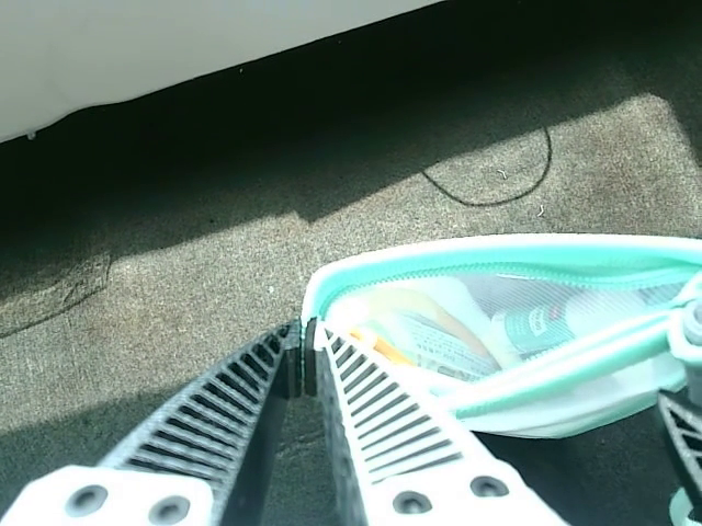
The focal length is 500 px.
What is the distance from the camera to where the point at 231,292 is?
0.793 ft

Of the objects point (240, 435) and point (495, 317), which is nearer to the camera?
point (240, 435)

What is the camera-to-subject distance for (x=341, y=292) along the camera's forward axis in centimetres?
16.2

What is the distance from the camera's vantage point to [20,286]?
9.58 inches

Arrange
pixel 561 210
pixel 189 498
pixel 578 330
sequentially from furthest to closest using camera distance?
pixel 561 210 → pixel 578 330 → pixel 189 498

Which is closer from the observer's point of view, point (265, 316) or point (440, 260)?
point (440, 260)

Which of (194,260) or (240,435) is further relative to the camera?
(194,260)

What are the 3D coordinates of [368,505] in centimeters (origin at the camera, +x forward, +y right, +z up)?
(7.2, 0.4, -3.6)

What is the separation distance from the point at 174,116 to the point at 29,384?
14.7cm

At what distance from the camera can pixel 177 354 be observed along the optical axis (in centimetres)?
24.2

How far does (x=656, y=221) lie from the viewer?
0.773 ft

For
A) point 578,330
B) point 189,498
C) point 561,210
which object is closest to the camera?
point 189,498

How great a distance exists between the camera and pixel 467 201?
23.7 centimetres

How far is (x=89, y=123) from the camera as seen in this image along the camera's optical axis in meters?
0.242

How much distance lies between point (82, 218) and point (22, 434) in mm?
107

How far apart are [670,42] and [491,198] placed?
0.360 ft

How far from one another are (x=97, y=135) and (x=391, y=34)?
148 millimetres

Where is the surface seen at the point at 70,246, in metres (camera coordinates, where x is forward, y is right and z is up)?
(0.243, -0.130, 0.004)

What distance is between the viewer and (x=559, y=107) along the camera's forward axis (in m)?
0.234

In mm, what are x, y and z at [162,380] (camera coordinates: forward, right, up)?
(241, -85, -61)

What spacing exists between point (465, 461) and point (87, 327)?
0.216 m

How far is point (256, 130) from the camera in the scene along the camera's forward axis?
0.784 ft
